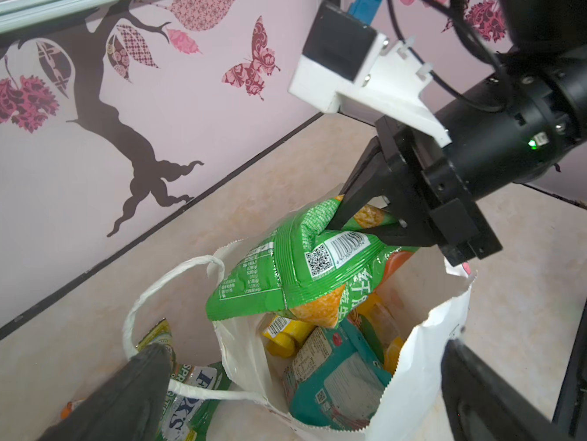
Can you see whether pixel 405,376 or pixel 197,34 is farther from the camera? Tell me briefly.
Probably pixel 197,34.
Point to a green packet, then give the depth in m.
285,274, 0.182 m
